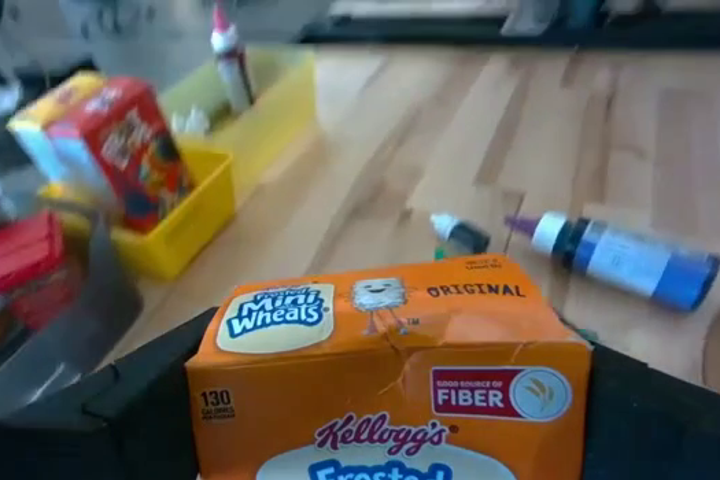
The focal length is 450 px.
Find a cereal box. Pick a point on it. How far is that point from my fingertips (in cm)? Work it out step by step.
Where the fingertips would meet: at (367, 328), depth ≈ 11.0 cm
Cereal box: at (391, 384), depth ≈ 7.6 cm
Ahead = object depth - fingertip depth = 7.6 - 11.0 = -3.4 cm
Right of the fingertips ≈ 0.1 cm
Down from the fingertips ≈ 0.4 cm
Total distance = √(ahead² + right² + down²) = √((-3.4)² + 0.1² + 0.4²) = 3.4 cm
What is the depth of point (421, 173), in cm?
40.0
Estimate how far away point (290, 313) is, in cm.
8.8
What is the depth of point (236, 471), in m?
0.08
